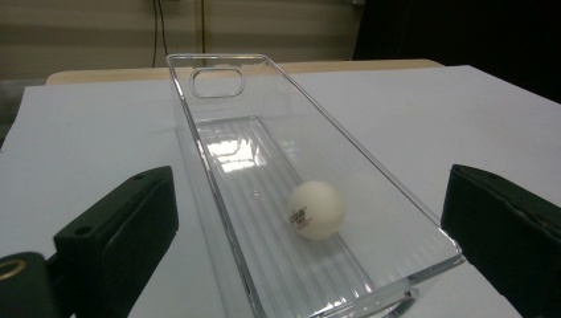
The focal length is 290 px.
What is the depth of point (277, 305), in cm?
16.8
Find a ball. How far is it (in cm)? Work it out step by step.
Position in the image: (316, 210)
Endpoints: (316, 180), (316, 239)
Size in pixels = 239 - 180 = 59 px
True size: about 3.9 cm
Depth = focal length * true size / size in pixels = 290 * 3.9 / 59 = 19.2 cm
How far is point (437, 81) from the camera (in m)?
0.528
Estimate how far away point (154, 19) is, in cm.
127.6
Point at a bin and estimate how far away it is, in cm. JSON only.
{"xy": [218, 85], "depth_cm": 30.6}
